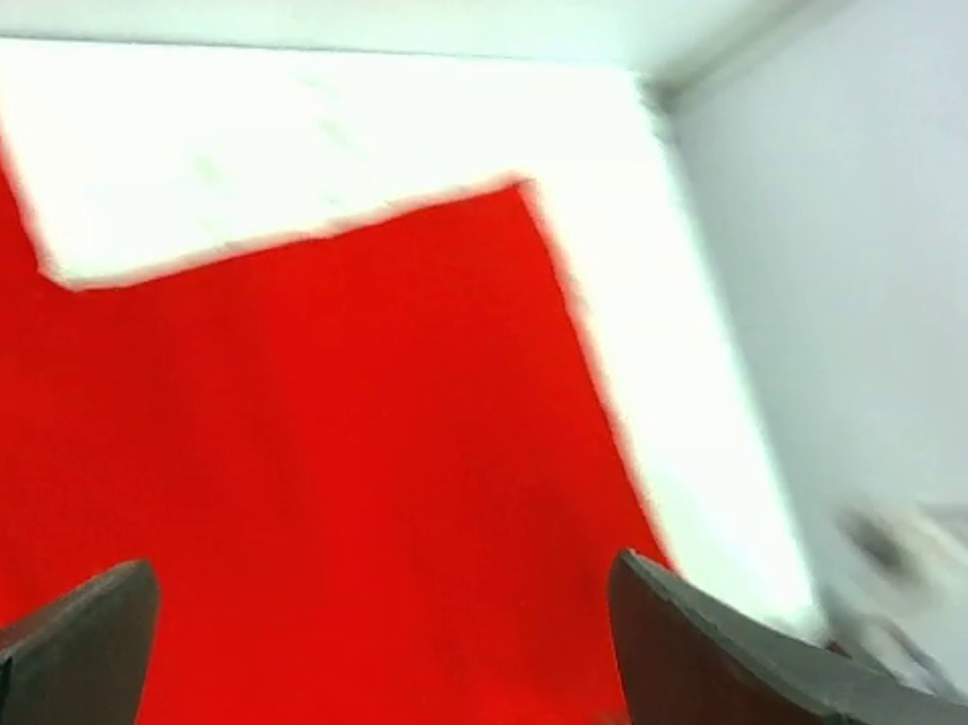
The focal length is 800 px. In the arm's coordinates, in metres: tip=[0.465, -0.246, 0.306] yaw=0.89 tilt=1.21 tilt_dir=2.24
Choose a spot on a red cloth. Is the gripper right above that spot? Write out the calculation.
Red cloth: pixel (345, 434)
Going straight down, the gripper lands at: (93, 655)
Offset right in the image ≈ 0.134 m
Offset up in the image ≈ 0.134 m
Image right, in the arm's axes = (cos(yaw), sin(yaw)) = (cos(0.89), sin(0.89)) = (0.629, 0.777)
Image up, in the arm's axes = (-sin(yaw), cos(yaw)) = (-0.777, 0.629)
Move = offset right * image right + offset up * image up = 0.134 * (0.629, 0.777) + 0.134 * (-0.777, 0.629) = (-0.020, 0.188) m
Goal = tip + move = (0.465, -0.246) + (-0.020, 0.188) = (0.445, -0.058) m
Distance to move = sqrt((-0.020)^2 + 0.188^2) = 0.189 m
Lined up (within 0.02 m)? 0.189 >= 0.02, so no
